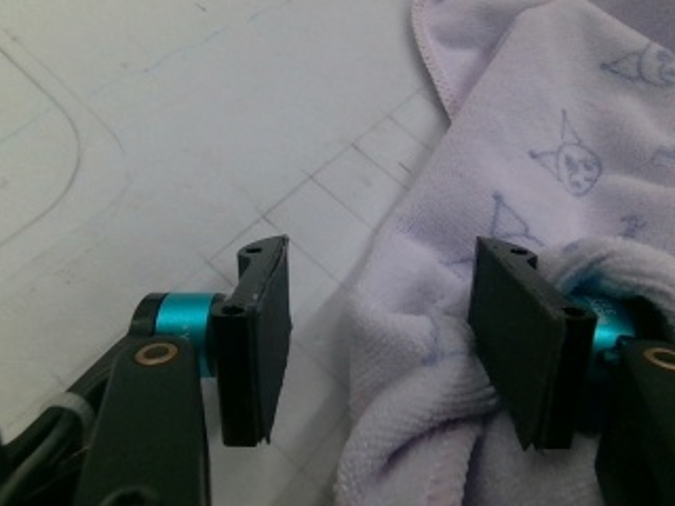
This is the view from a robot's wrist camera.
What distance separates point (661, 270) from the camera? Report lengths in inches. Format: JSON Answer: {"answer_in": 3.0}
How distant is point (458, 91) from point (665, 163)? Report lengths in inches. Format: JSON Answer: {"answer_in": 2.7}
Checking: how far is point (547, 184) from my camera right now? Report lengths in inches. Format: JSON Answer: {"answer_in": 4.8}
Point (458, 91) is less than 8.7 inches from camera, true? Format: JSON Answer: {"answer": true}
